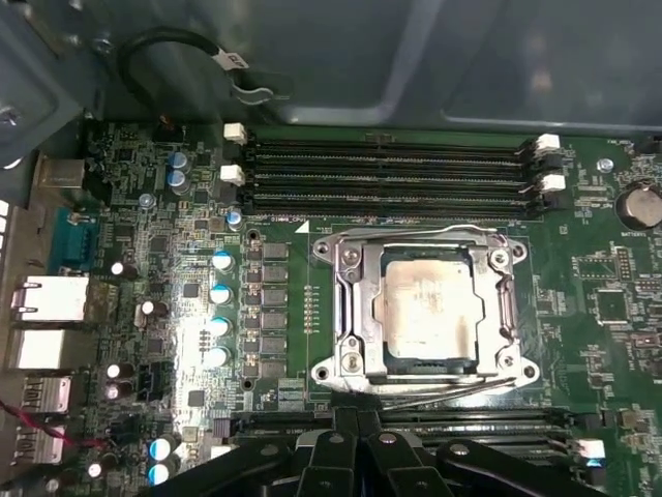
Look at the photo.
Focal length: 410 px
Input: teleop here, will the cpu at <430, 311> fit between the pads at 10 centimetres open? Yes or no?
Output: yes
